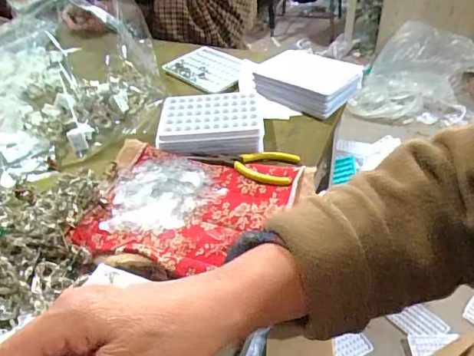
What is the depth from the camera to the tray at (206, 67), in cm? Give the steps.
Edge pixels: (174, 59), (237, 84)
Physical size across the line of sight ≈ 10.7 cm
Size in the image = √((237 − 174)² + (84 − 59)²) = 68 px
Focal length ≈ 430 px
Distance from the camera = focal length × physical size ÷ size in the image = 430 × 10.7 ÷ 68 = 67.7 cm
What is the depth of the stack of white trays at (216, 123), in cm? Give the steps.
Edge pixels: (157, 126), (264, 126)
Physical size across the line of sight ≈ 13.2 cm
Size in the image = 264 − 157 = 107 px
Distance from the camera = focal length × physical size ÷ size in the image = 430 × 13.2 ÷ 107 = 53.0 cm
